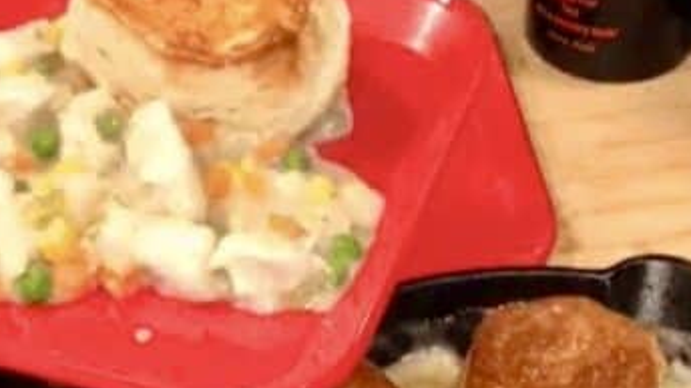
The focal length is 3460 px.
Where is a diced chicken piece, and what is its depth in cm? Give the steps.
Location: (163, 163)
Endpoints: (139, 107), (185, 220)
Apparent size = sqrt((185 - 139)**2 + (220 - 107)**2) = 122 px
True size ~ 3.8 cm
Distance from the camera = focal length * true size / apparent size = 3460 * 3.8 / 122 = 107.8 cm
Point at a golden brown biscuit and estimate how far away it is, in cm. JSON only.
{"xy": [213, 27], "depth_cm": 109.6}
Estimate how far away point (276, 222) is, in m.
1.077
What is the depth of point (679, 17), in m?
1.332
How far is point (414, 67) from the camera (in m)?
1.156
